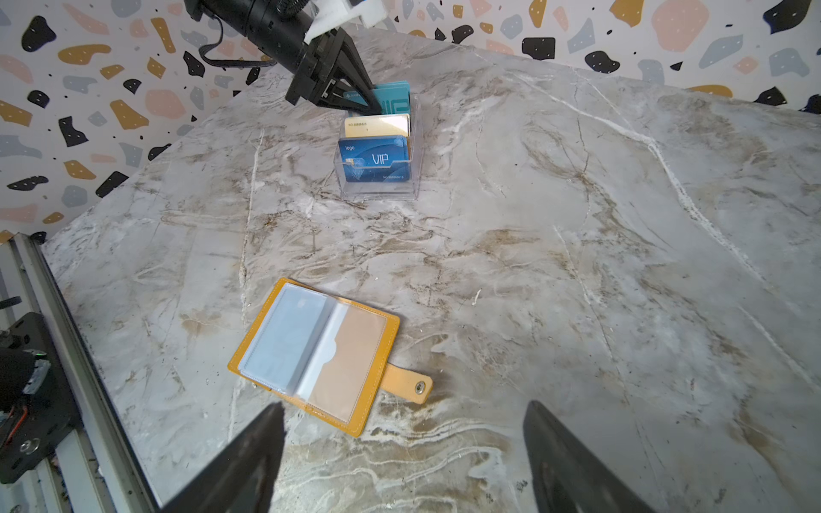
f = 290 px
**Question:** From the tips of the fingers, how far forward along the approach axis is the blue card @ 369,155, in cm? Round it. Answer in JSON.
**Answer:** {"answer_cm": 32}

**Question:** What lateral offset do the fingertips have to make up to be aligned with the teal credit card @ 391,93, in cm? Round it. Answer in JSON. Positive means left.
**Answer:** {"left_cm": 1}

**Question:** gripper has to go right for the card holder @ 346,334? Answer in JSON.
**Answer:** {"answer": false}

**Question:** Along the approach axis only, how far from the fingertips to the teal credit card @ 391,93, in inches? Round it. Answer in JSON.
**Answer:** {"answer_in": 14}

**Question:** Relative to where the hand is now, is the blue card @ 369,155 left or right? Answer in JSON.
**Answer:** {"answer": "left"}

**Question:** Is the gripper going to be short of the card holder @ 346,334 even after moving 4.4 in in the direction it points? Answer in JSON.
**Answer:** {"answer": true}

